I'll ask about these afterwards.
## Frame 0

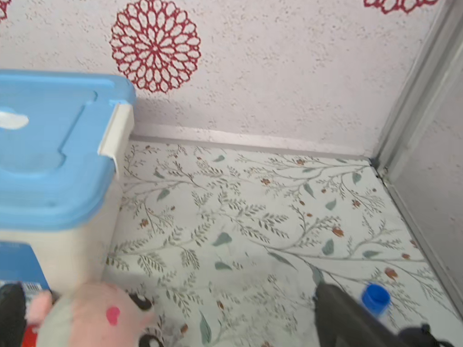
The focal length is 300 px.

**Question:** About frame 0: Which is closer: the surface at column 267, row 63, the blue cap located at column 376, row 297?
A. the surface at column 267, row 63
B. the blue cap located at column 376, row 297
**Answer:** B

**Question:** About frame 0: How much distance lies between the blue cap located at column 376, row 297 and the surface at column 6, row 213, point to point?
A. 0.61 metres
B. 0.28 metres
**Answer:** B

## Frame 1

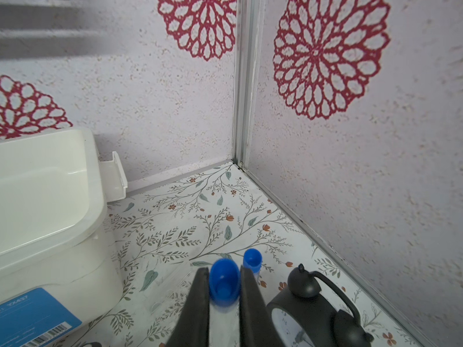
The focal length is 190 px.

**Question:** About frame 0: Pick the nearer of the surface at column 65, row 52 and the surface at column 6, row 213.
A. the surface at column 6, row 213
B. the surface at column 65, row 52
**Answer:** A

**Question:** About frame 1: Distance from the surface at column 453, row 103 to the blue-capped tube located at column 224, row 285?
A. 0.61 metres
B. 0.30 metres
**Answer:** B

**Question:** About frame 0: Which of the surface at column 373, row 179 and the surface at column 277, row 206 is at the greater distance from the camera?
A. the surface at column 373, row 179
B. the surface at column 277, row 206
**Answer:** A

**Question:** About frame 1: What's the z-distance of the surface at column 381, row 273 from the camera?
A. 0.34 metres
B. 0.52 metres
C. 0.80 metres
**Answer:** A

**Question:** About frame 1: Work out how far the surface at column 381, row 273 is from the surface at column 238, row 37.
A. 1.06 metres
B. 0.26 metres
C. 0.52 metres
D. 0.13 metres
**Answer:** C

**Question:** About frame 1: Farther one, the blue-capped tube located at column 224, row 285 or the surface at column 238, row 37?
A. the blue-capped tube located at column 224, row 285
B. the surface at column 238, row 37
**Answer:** B

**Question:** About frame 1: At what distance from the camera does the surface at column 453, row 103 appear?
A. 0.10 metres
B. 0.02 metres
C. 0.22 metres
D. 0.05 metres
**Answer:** C

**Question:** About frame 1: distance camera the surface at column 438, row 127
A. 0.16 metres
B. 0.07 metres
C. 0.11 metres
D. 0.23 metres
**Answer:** D

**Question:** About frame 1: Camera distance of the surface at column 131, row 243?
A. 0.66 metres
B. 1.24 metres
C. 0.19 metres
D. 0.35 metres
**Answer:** D

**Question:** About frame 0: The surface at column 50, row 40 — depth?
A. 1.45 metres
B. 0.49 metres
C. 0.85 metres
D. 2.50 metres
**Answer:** B

